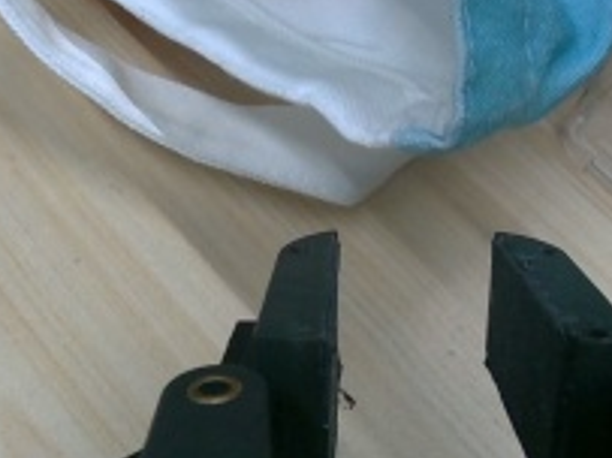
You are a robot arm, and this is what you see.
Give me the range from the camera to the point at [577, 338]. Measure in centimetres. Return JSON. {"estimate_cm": 7.0}
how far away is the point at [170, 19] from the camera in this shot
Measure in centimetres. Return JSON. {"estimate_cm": 15.1}
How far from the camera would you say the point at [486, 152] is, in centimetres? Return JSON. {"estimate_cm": 18.1}
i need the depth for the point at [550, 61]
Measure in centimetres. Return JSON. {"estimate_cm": 12.8}
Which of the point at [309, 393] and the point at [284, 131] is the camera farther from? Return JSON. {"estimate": "point at [284, 131]"}
